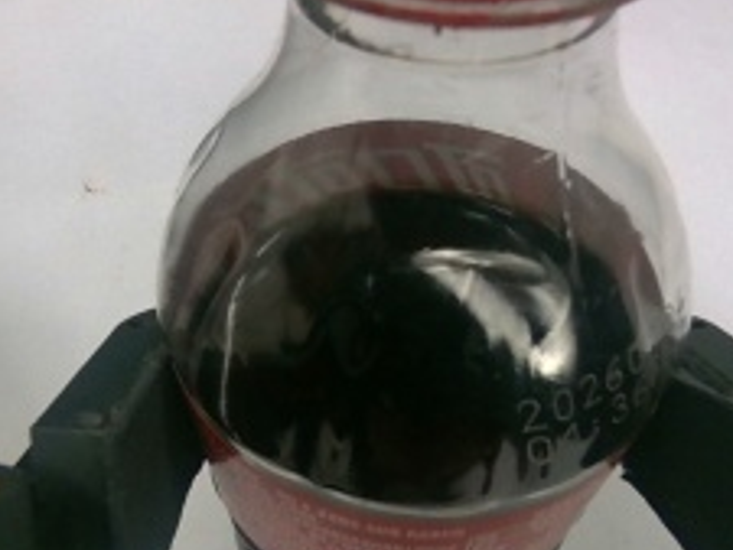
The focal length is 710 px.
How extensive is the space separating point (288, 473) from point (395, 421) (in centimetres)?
1.3

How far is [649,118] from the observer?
0.927 feet

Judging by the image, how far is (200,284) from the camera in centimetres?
7.7

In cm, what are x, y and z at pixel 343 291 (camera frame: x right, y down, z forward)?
(-0.2, 0.2, 6.8)

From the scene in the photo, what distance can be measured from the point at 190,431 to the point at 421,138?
5.3 centimetres

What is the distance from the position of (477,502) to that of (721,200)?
219mm

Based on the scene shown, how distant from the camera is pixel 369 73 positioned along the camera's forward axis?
6.2 centimetres

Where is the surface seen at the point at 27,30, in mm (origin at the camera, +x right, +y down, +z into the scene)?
(-172, -123, 357)

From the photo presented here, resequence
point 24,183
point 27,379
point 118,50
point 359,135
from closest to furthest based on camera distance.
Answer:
point 359,135 → point 27,379 → point 24,183 → point 118,50

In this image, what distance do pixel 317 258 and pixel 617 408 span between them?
0.036 m

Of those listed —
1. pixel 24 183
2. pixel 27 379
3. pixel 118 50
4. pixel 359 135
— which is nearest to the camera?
pixel 359 135

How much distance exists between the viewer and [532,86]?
62 millimetres

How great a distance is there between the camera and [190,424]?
0.095 metres

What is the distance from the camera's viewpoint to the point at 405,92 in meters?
0.063

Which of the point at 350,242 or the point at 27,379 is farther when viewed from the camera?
the point at 27,379

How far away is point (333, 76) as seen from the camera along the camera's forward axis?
0.210 feet

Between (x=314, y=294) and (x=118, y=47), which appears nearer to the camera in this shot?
(x=314, y=294)

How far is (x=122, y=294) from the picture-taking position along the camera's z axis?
24.6cm

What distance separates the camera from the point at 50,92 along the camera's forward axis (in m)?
0.323

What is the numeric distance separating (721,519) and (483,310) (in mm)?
40

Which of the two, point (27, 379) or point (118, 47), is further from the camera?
point (118, 47)

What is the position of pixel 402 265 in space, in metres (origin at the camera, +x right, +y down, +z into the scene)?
(0.003, -0.001, 0.067)
